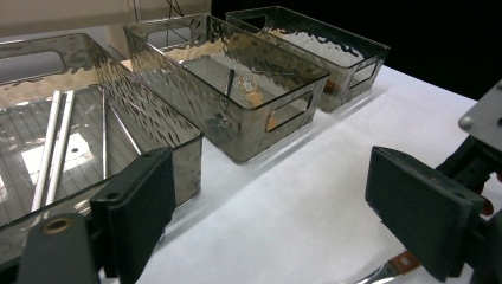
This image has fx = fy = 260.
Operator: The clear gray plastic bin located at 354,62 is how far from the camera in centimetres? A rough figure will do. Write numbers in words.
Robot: Forty-eight centimetres.
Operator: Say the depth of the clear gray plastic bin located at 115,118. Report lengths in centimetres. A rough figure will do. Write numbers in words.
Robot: Thirty-two centimetres.
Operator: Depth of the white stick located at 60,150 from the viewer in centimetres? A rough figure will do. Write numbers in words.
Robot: Twenty-seven centimetres.
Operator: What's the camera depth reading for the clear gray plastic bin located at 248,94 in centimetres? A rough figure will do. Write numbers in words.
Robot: Forty centimetres.
